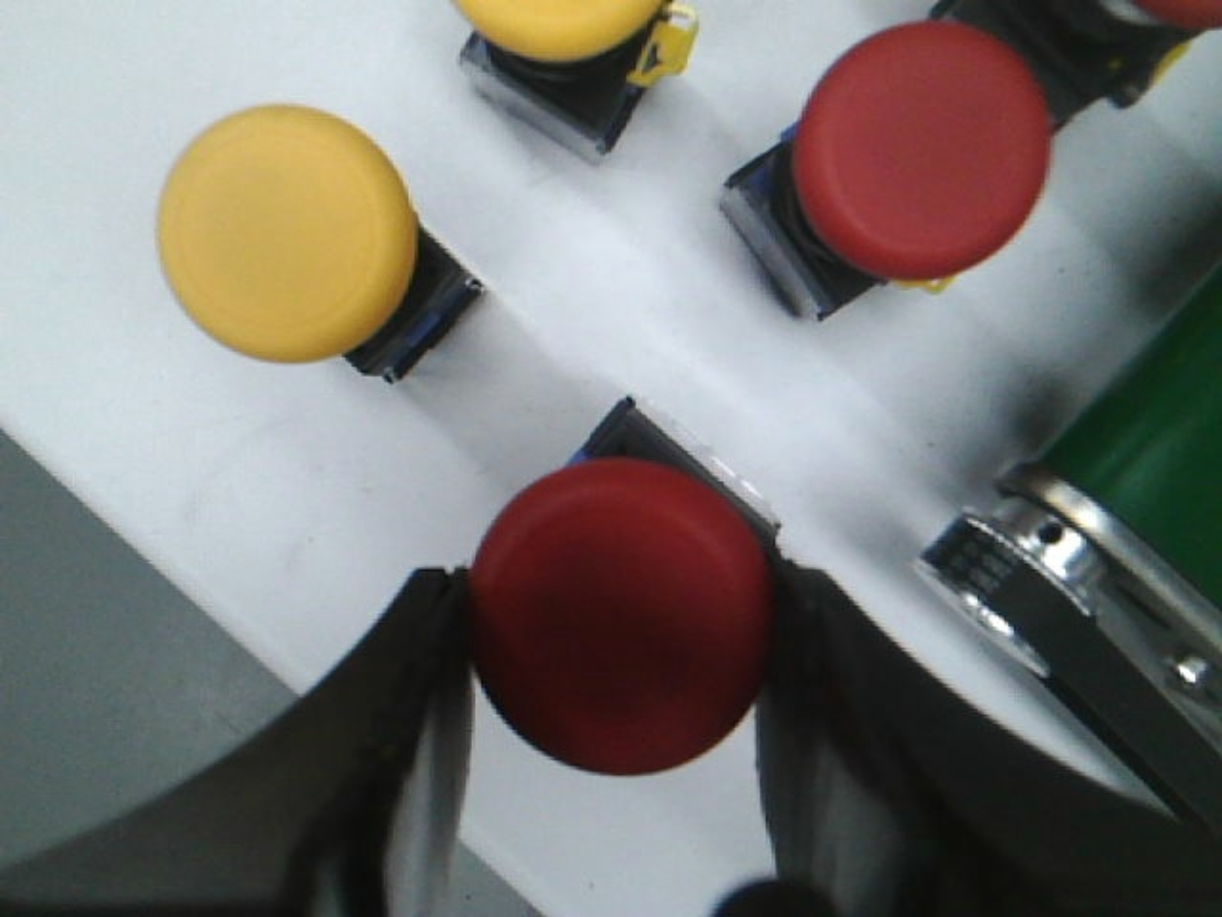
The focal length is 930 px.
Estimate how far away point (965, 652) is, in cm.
22.3
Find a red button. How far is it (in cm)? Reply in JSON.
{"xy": [923, 144], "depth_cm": 14.1}
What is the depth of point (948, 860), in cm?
6.7
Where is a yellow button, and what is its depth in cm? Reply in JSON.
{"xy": [287, 220], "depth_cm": 14.0}
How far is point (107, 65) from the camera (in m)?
0.212
